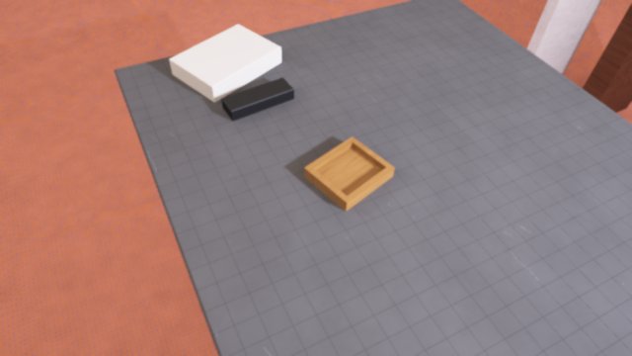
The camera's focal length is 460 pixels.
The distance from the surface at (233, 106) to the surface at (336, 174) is 0.161 m.
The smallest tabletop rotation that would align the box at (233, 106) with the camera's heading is 55 degrees.
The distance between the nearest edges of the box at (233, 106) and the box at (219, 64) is 0.015 m.
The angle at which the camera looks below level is 48 degrees.
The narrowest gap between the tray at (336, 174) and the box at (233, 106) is 0.110 m.
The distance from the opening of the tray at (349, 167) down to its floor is 0.008 m.
